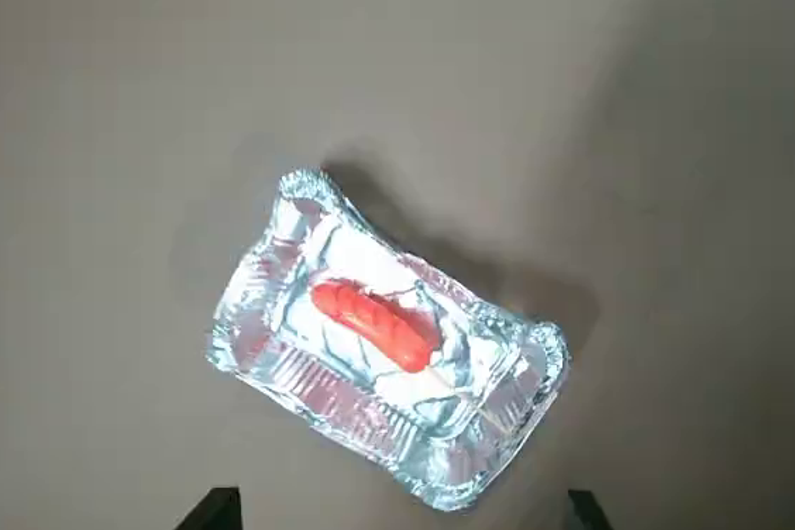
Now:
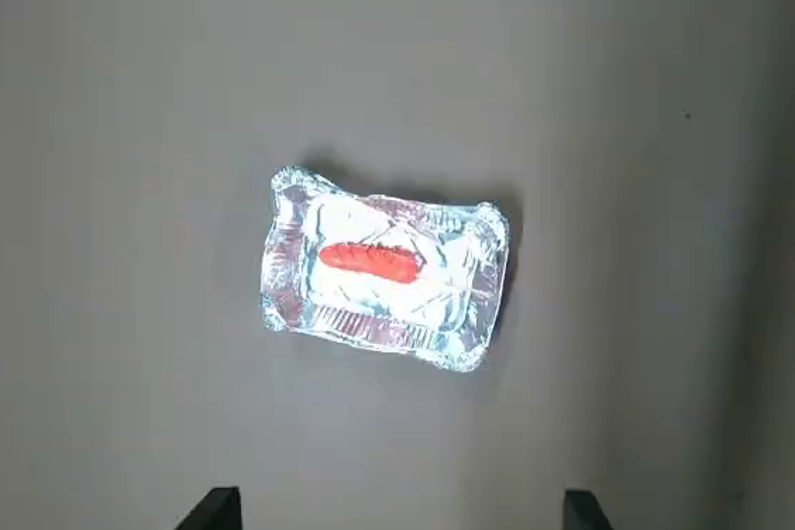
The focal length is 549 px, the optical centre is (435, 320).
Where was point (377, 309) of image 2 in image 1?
[359, 377]
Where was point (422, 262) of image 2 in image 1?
[438, 346]
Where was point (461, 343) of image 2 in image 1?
[447, 462]
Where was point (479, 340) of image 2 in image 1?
[473, 477]
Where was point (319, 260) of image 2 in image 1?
[309, 296]
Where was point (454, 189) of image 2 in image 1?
[513, 270]
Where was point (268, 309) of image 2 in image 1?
[219, 340]
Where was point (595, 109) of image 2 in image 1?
[729, 243]
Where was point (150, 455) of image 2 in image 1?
[20, 431]
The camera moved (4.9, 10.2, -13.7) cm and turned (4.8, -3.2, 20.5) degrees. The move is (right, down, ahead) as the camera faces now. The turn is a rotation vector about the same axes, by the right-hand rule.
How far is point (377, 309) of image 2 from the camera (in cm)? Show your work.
In image 1: (359, 377)
Lens distortion: small
Corrected for the turn = (359, 377) rotated by (-4.8, 3.2, -20.5) degrees = (422, 441)
Parallax in y = 441 − 309 = 132 px
Pixels from centre = 441 − 320 = 121 px
Depth = (focal length × move down − pixels from centre × move ahead) ÷ parallax = (549 × 10.2 − 121 × (-13.7)) ÷ 132 = (5599.8 − (-1657.7)) ÷ 132 = 7257.5 ÷ 132 = 55.0 cm
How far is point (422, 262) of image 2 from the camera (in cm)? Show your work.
In image 1: (438, 346)
Lens distortion: small
Corrected for the turn = (438, 346) rotated by (-4.8, 3.2, -20.5) degrees = (485, 383)
Parallax in y = 383 − 262 = 121 px
Pixels from centre = 383 − 320 = 63 px
Depth = (focal length × move down − pixels from centre × move ahead) ÷ parallax = (549 × 10.2 − 63 × (-13.7)) ÷ 121 = (5599.8 − (-863.1)) ÷ 121 = 6462.9 ÷ 121 = 53.4 cm
